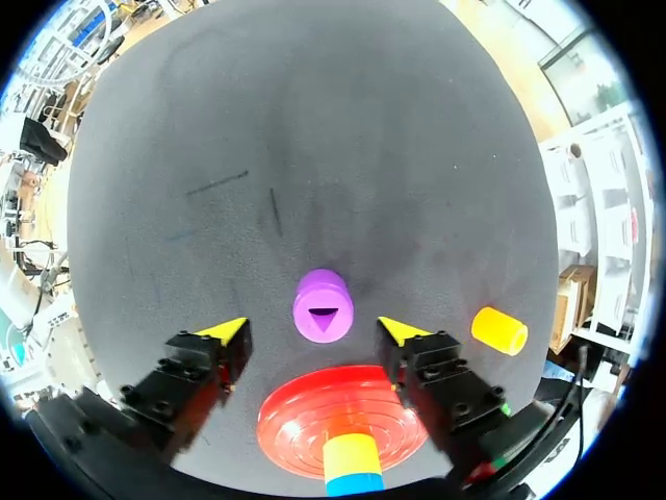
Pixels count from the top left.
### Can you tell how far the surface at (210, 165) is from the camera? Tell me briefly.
0.155 m, roughly.

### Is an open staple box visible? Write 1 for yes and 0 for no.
0

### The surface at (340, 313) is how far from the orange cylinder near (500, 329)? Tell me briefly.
approx 0.141 m

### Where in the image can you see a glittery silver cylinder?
I can't spot any glittery silver cylinder.

